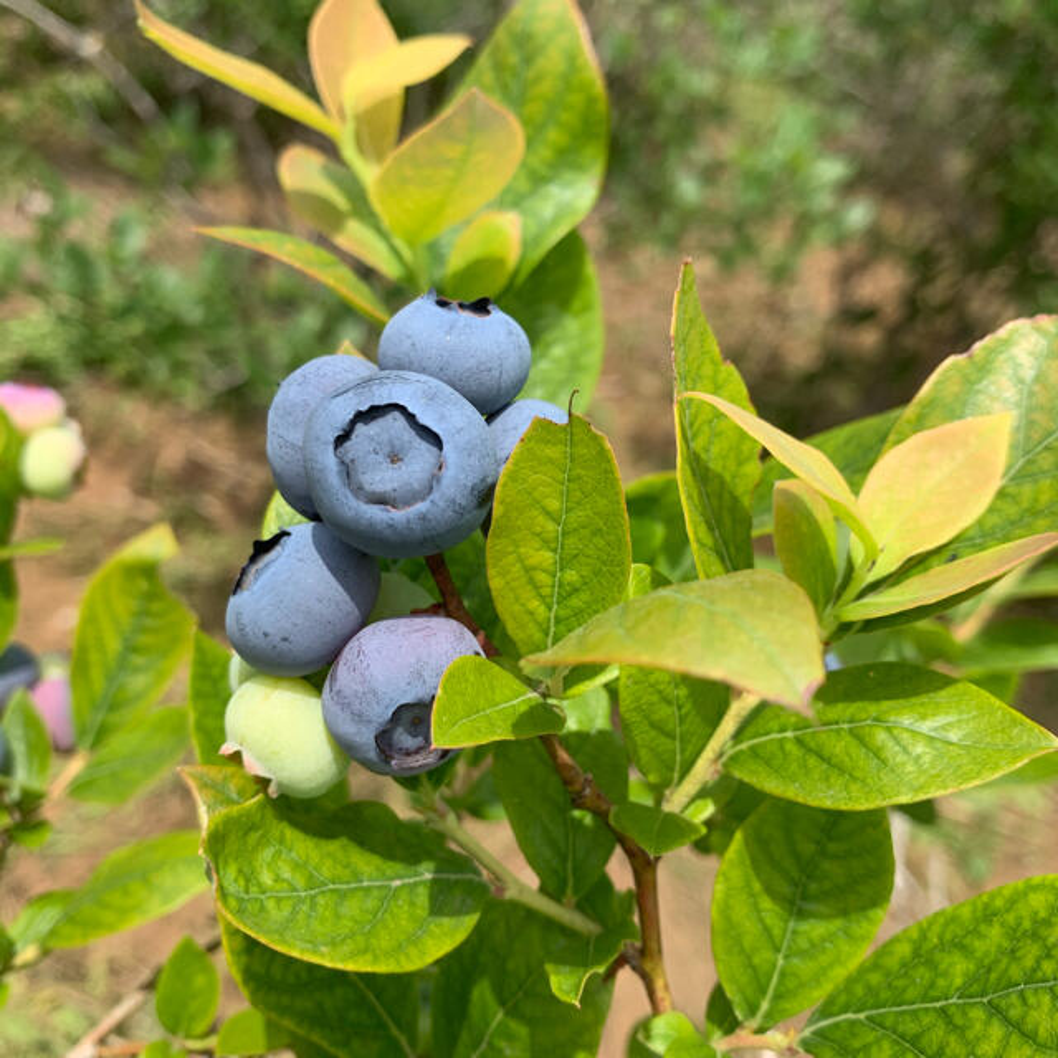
### For this image, determine the depth of the blueberry at column 400, row 465.
A. 255 mm B. 138 mm
B

### What distance is the green leaf at column 885, row 739 from the camera at?
A. 94 mm B. 146 mm
B

### dist the berry cluster at column 361, row 514 to the blueberry at column 400, row 465? Report lengths in millimetres.
6 mm

### i need the depth for the berry cluster at column 361, row 514
A. 246 mm B. 434 mm C. 767 mm D. 139 mm
D

### please estimate depth for the point at column 665, row 754
A. 1484 mm B. 163 mm C. 710 mm D. 340 mm
B

### Camera-to-point at column 956, row 726 range?
A. 71 mm B. 142 mm
B

### From the camera's point of view, is the point at column 458, row 509 more than 58 mm away?
A. No B. Yes
B

